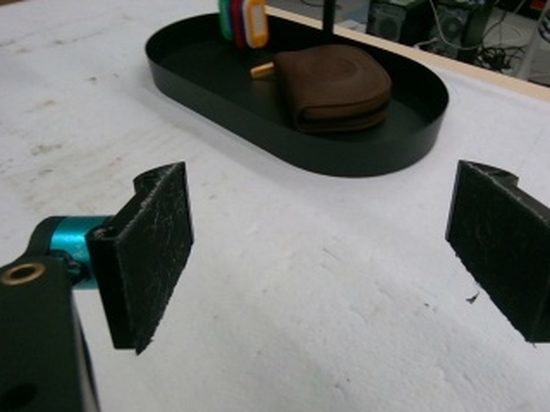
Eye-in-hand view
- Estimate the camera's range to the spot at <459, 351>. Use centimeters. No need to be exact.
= 17
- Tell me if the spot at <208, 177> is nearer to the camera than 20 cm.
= no
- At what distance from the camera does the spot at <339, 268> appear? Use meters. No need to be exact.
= 0.21
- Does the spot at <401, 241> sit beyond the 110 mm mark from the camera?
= yes
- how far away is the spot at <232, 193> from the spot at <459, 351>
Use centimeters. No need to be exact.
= 16
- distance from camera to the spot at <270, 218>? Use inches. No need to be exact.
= 9
